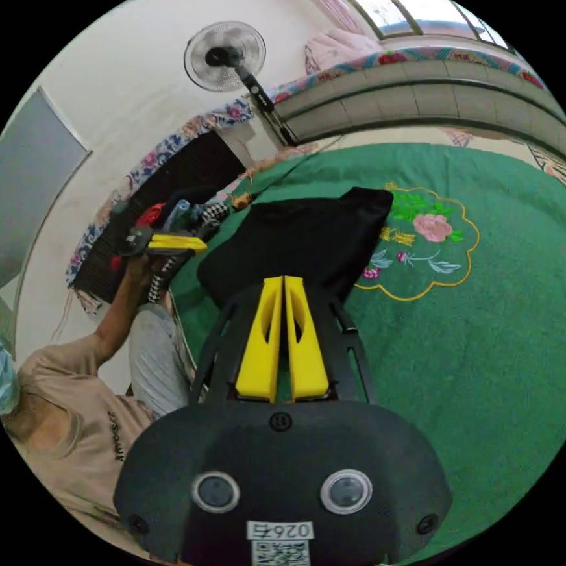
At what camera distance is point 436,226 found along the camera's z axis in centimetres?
24.2

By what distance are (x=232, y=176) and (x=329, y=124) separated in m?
0.870

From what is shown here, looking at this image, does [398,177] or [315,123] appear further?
[315,123]

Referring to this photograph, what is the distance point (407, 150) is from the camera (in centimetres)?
36.2

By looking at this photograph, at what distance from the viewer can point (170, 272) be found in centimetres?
71.1

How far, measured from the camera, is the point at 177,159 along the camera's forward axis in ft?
3.121

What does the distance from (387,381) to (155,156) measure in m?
1.526

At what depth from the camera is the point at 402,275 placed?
24.3cm

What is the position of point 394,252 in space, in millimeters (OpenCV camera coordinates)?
(187, -52, 270)

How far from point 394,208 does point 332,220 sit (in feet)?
0.455

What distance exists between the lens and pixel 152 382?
395mm

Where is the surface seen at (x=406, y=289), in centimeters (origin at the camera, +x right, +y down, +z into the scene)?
(18.1, 0.9, 23.1)

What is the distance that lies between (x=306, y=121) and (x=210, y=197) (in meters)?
1.160

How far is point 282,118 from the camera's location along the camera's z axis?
1.217m

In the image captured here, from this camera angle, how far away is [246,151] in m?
1.264

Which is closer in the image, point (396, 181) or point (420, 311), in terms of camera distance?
point (420, 311)

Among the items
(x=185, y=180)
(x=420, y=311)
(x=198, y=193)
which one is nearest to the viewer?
(x=420, y=311)

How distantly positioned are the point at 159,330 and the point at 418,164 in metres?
0.856

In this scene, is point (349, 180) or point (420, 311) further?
point (349, 180)

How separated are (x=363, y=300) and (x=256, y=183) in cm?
84.1

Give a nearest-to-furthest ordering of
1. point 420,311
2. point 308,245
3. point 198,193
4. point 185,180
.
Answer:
point 420,311
point 308,245
point 198,193
point 185,180

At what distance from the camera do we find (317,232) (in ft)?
1.103

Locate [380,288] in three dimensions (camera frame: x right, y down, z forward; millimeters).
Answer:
(150, 9, 257)
